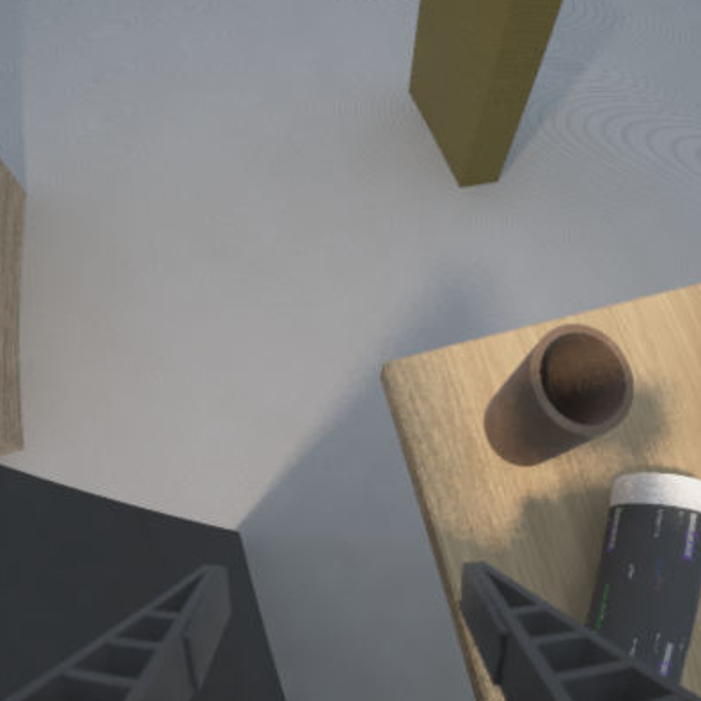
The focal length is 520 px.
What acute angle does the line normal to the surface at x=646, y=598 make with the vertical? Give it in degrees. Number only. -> 32
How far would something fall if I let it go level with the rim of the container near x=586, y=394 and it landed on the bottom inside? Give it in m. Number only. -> 0.074
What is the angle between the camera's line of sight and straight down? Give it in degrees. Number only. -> 22
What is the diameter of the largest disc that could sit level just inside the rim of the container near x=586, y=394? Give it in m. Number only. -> 0.041
